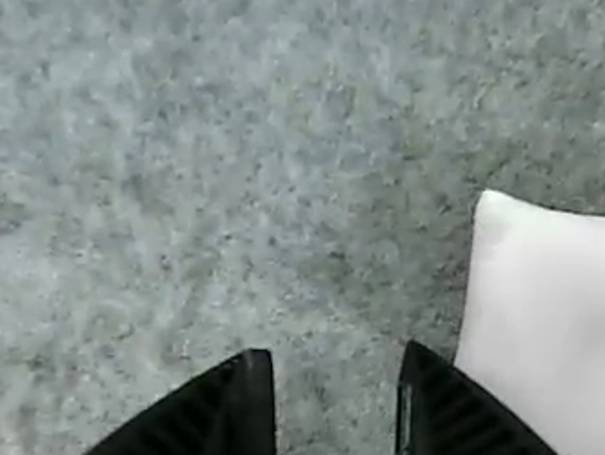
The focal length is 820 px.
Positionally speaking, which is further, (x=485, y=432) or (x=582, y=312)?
(x=582, y=312)

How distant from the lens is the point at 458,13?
0.408 ft

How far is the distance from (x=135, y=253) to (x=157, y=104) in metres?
0.02

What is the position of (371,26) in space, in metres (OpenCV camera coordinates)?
(0.010, -0.030, 0.124)

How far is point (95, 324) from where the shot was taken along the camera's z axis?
13.5cm

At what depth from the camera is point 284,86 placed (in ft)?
0.41

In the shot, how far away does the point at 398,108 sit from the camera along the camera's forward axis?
0.13 meters

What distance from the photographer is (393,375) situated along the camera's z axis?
0.14 meters

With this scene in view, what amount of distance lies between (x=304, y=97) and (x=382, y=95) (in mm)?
12

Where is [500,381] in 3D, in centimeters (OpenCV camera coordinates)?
(3.3, 2.6, 13.8)

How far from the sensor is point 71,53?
4.84 inches

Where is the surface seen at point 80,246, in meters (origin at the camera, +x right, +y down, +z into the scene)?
(-0.035, 0.003, 0.131)

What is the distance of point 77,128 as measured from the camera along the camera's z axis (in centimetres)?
12.6

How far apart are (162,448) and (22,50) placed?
6.1 cm

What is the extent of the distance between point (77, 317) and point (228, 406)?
34 millimetres

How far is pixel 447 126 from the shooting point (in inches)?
5.08

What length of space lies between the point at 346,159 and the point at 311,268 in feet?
0.06

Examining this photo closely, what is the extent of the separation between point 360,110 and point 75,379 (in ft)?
0.21

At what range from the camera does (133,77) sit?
0.12 m

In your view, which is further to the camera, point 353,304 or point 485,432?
point 353,304
